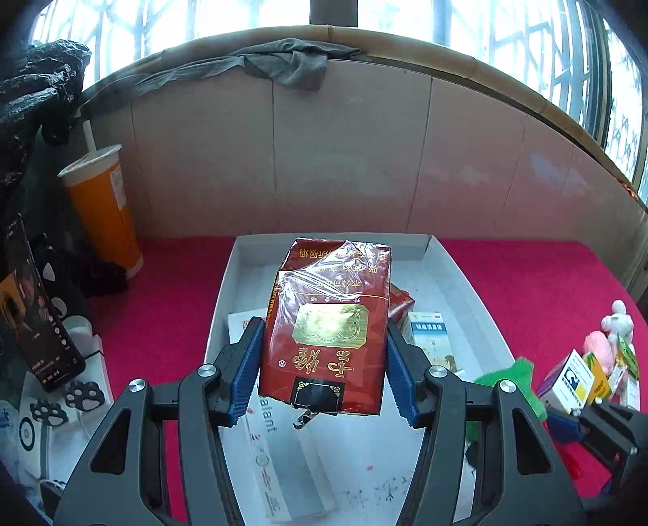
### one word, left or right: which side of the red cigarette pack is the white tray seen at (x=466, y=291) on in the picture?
right

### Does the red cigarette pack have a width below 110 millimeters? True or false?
true

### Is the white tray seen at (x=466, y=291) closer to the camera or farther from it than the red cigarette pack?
farther

